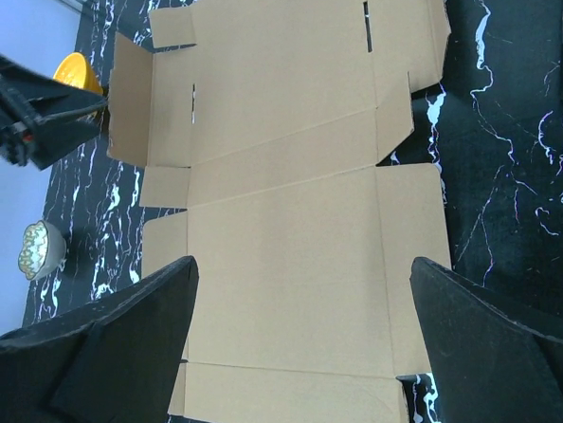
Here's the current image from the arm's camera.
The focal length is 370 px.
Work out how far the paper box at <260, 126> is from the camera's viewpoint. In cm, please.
42.9 centimetres
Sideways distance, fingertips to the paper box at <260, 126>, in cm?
left: 5.1 centimetres
